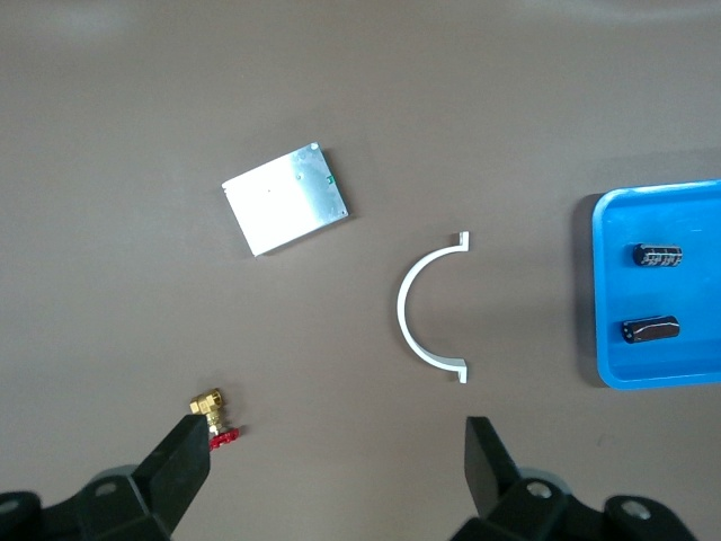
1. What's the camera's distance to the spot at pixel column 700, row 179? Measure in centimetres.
The spot at pixel column 700, row 179 appears at a camera distance of 57.5cm.
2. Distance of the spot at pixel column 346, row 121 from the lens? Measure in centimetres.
The spot at pixel column 346, row 121 lies at roughly 57.0cm from the camera.
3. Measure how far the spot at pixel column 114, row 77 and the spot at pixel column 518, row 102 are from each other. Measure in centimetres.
The distance from the spot at pixel column 114, row 77 to the spot at pixel column 518, row 102 is 52.9cm.
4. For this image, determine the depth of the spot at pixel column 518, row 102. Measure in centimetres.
The distance from the camera to the spot at pixel column 518, row 102 is 56.6cm.
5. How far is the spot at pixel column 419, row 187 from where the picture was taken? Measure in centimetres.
The depth at the spot at pixel column 419, row 187 is 57.8cm.
